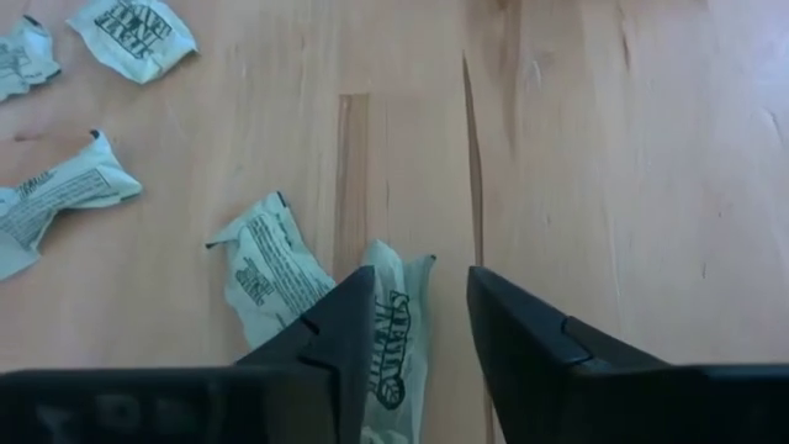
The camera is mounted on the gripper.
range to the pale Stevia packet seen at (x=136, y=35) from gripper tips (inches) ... 5.6
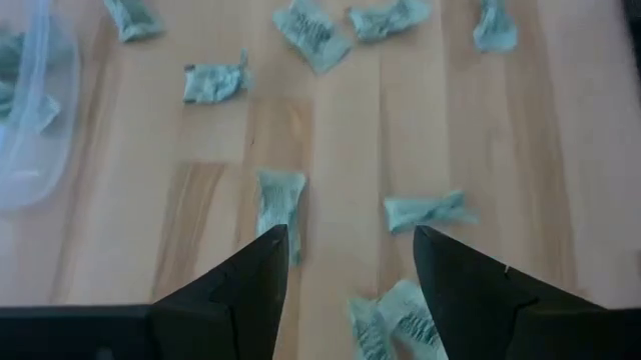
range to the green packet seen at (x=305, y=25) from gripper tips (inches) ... 6.8
